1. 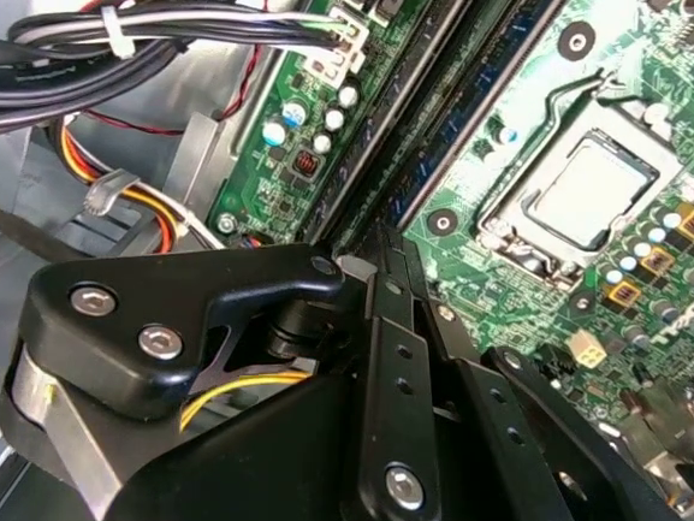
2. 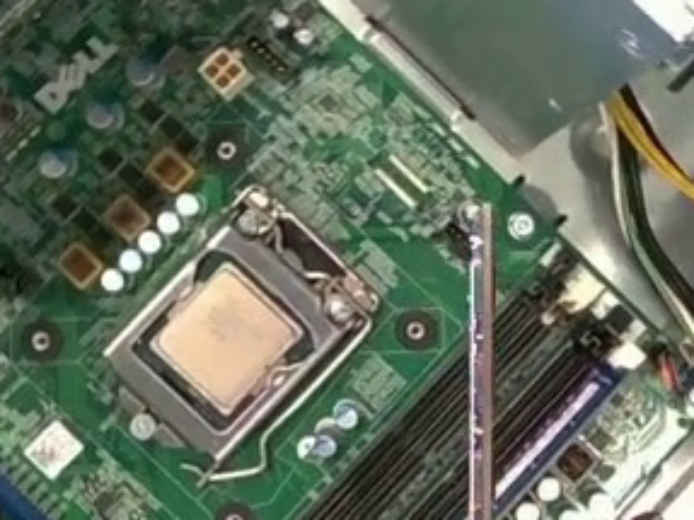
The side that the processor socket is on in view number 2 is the left.
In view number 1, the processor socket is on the right.
